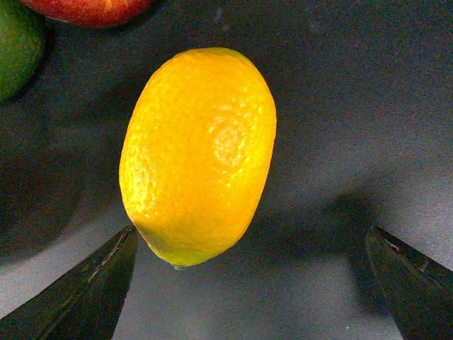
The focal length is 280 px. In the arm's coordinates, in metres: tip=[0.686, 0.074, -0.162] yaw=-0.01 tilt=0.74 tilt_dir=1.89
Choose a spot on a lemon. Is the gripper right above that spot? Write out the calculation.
Lemon: at (198, 152)
Spot straight below the gripper: (248, 236)
Gap right in the image ≈ -0.010 m
Gap up in the image ≈ 0.025 m
Image right, in the arm's axes = (cos(yaw), sin(yaw)) = (cos(-0.01), sin(-0.01)) = (1.000, -0.010)
Image up, in the arm's axes = (-sin(yaw), cos(yaw)) = (0.010, 1.000)
Move = gap right × image right + gap up × image up = -0.010 × (1.000, -0.010) + 0.025 × (0.010, 1.000) = (-0.010, 0.025) m
Goal = tip + move = (0.686, 0.074) + (-0.010, 0.025) = (0.676, 0.099) m
Distance to move = √((-0.010)² + 0.025²) = 0.027 m
Lined up (within 0.02 m)? 0.027 ≥ 0.02, so no
